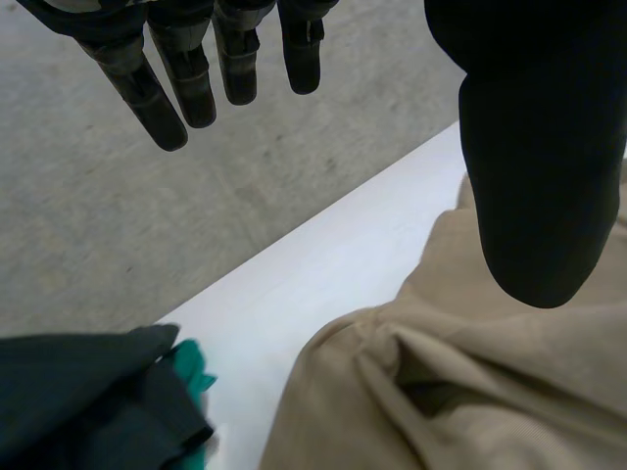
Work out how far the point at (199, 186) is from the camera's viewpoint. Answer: Around 63.2 centimetres
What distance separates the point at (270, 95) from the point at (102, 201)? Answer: Around 32.3 centimetres
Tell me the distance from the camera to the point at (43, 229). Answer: Around 53.3 centimetres
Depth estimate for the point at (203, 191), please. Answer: Around 63.6 centimetres
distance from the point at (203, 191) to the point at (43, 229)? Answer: Around 23.0 centimetres
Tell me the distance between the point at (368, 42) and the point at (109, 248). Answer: Around 59.9 centimetres
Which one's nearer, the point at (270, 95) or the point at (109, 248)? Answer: The point at (109, 248)
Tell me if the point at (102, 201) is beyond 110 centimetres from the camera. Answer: No
